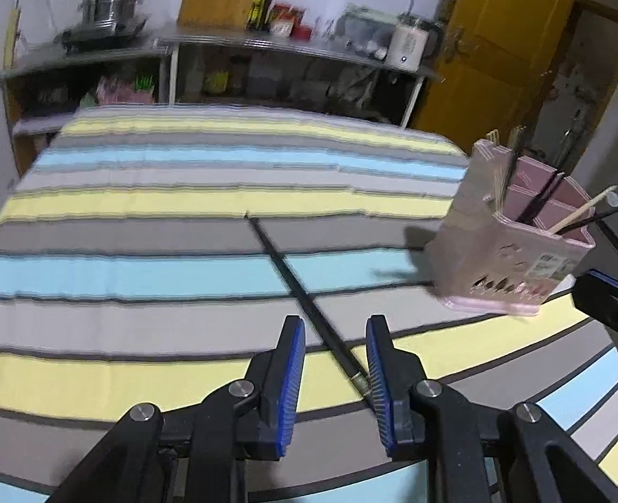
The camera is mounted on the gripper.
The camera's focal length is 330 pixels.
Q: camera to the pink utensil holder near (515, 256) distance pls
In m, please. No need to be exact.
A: Around 0.26 metres
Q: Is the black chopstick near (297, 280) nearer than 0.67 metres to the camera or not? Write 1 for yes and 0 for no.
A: 1
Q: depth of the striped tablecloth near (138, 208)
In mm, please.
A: Around 318 millimetres
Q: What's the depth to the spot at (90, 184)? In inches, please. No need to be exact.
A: Around 13 inches
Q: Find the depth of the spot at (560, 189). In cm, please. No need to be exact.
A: Around 30 centimetres
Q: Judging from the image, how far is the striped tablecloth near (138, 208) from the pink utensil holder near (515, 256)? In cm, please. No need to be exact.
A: Around 38 centimetres
